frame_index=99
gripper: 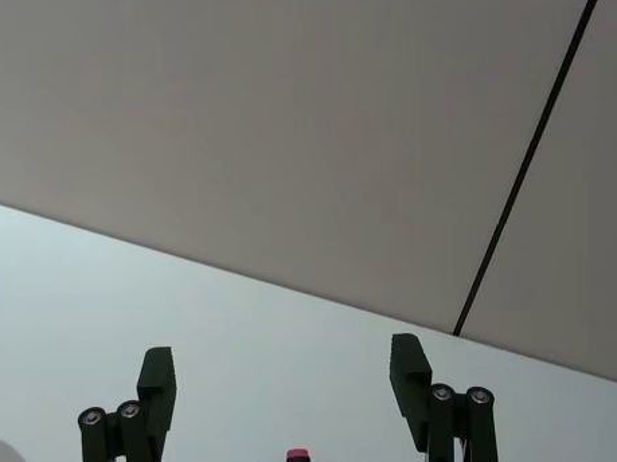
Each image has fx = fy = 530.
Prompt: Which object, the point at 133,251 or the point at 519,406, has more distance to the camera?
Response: the point at 133,251

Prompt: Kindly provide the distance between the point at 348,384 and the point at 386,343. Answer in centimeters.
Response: 4.6 centimetres

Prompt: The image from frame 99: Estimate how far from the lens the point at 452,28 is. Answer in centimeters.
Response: 26.8 centimetres

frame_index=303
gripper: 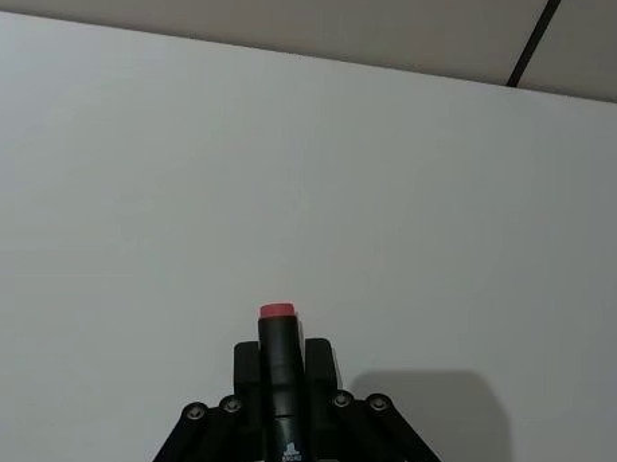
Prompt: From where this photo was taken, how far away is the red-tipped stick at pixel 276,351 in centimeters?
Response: 15.9 centimetres

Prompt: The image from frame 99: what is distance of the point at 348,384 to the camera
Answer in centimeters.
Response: 36.2 centimetres

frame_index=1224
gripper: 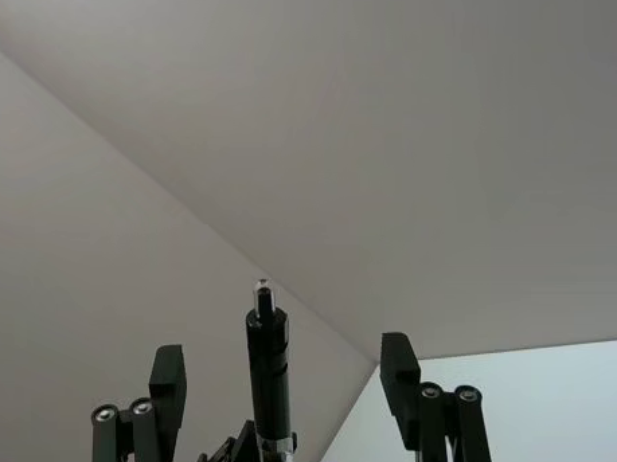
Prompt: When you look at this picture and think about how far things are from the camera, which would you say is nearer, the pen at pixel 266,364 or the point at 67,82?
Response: the pen at pixel 266,364

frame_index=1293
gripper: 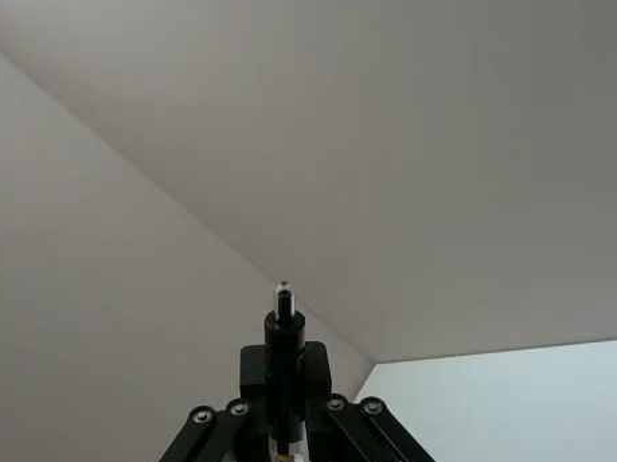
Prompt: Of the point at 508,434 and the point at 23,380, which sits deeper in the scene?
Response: the point at 23,380

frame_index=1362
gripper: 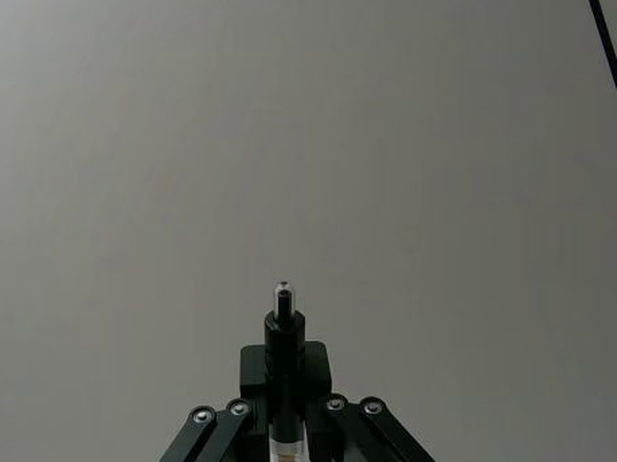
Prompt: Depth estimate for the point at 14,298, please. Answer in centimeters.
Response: 50.3 centimetres

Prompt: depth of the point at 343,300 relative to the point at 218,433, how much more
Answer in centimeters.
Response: 23.6 centimetres

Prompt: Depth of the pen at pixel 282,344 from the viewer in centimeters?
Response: 15.1 centimetres

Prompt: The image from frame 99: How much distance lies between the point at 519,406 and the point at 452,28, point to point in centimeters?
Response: 25.0 centimetres

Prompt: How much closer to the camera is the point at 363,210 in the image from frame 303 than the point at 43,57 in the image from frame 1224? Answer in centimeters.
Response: 47.1 centimetres

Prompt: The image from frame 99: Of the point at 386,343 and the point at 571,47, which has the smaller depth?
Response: the point at 571,47

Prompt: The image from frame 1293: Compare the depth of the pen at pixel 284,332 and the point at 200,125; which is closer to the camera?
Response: the pen at pixel 284,332

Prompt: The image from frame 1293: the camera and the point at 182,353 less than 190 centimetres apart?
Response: yep

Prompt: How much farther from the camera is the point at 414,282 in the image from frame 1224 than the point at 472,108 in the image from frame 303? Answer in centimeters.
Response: 38.9 centimetres

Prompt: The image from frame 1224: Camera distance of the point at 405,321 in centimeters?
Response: 72.2 centimetres

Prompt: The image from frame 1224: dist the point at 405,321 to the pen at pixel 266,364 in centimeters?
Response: 59.1 centimetres

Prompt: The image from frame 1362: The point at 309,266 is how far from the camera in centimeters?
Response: 37.2 centimetres

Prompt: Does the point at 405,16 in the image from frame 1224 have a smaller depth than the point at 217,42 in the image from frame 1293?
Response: yep

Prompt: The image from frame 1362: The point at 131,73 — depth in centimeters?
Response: 38.2 centimetres

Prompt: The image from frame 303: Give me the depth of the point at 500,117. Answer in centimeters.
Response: 24.1 centimetres

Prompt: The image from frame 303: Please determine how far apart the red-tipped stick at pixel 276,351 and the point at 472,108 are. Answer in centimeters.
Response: 15.0 centimetres

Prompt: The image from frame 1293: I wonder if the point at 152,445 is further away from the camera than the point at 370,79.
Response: yep

